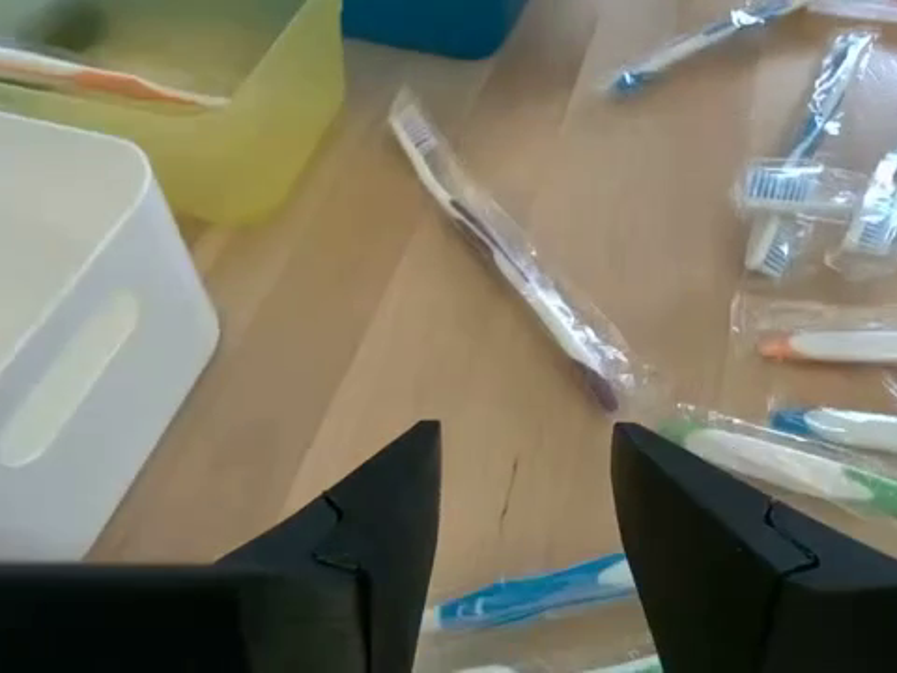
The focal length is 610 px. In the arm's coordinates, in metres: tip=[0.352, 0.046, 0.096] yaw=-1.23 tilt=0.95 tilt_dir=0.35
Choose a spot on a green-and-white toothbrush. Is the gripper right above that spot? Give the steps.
Green-and-white toothbrush: at (765, 458)
Where the gripper would land: (505, 576)
Offset right in the picture: about 0.090 m
Offset up in the picture: about 0.037 m
Picture right, in the arm's axes = (cos(yaw), sin(yaw)) = (cos(-1.23), sin(-1.23)) = (0.334, -0.942)
Picture up, in the arm's axes = (-sin(yaw), cos(yaw)) = (0.942, 0.334)
Move = offset right * picture right + offset up * picture up = 0.090 * (0.334, -0.942) + 0.037 * (0.942, 0.334) = (0.065, -0.072) m
Goal = tip + move = (0.352, 0.046) + (0.065, -0.072) = (0.417, -0.026) m
Length of the move = sqrt(0.065^2 + (-0.072)^2) = 0.097 m
Lined up (within 0.02 m)? 0.097 >= 0.02, so no
